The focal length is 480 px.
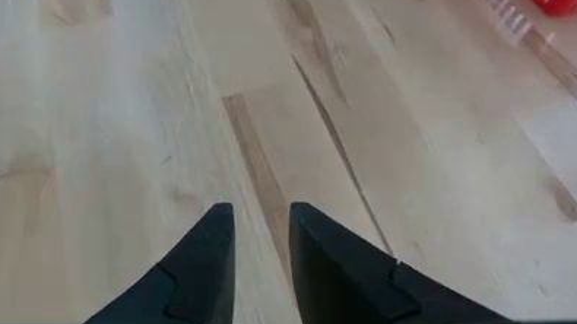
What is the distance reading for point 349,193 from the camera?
0.22m

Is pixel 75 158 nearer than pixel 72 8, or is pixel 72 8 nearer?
pixel 75 158

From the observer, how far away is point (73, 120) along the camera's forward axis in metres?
0.23

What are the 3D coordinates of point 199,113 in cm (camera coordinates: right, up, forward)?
(-4.5, 2.5, 23.7)

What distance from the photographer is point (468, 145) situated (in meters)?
0.23

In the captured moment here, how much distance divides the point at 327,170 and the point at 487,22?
0.13m

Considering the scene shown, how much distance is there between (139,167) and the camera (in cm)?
21.9

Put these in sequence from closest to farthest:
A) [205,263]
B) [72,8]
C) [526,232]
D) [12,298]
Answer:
[205,263], [12,298], [526,232], [72,8]

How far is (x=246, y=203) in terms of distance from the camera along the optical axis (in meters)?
0.21

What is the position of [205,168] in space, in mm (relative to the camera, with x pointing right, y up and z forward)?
(-40, -3, 221)

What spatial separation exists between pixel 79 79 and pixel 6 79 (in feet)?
0.14

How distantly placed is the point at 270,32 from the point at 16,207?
16.0 centimetres

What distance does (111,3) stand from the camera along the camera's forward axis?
0.898 feet

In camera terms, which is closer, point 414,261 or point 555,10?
point 414,261

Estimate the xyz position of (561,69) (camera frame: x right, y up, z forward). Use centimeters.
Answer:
(13.9, 4.8, 26.1)

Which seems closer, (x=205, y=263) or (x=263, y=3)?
(x=205, y=263)

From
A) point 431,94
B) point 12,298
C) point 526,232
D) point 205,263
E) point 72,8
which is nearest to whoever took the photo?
point 205,263

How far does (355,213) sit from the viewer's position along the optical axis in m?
0.21

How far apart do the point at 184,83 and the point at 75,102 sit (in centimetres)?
5.8

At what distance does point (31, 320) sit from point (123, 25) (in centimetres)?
16.6

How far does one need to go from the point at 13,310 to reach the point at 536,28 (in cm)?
29.6

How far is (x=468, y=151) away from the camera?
0.23 meters

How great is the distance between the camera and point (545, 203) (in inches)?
8.73
